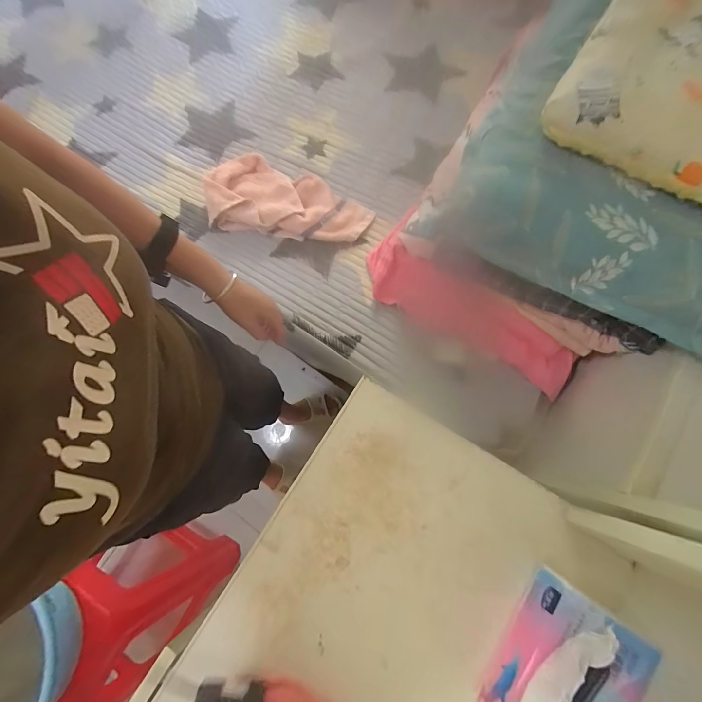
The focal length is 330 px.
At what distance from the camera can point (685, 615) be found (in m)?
0.305

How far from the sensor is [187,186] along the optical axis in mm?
877

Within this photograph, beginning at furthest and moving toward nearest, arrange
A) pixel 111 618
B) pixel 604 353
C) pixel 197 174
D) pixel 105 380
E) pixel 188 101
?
pixel 188 101 → pixel 197 174 → pixel 111 618 → pixel 604 353 → pixel 105 380

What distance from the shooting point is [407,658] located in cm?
38.3

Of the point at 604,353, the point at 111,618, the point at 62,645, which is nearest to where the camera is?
the point at 604,353

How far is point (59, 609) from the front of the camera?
664 mm

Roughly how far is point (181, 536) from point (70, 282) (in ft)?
3.897

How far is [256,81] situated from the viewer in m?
1.115

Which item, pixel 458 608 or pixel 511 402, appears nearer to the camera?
pixel 458 608

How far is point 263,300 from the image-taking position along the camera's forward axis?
47.2 centimetres

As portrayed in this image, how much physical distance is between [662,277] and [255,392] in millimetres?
676

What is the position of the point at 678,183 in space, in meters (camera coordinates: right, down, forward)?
(0.392, -0.200, 0.391)

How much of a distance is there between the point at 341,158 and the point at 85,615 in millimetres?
1266

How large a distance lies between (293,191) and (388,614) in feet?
2.791

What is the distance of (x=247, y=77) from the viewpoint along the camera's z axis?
1.114m

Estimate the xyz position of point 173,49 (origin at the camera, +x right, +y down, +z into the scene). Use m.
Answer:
(-0.606, -1.030, 1.118)

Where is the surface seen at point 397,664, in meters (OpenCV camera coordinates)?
(0.055, 0.365, 0.381)

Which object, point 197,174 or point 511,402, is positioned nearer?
point 511,402

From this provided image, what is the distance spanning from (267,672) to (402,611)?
0.576 ft

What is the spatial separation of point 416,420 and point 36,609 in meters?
0.823

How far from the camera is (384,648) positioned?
0.385 meters

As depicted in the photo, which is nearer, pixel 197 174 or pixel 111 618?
pixel 111 618

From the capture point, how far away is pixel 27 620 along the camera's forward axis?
0.612 m
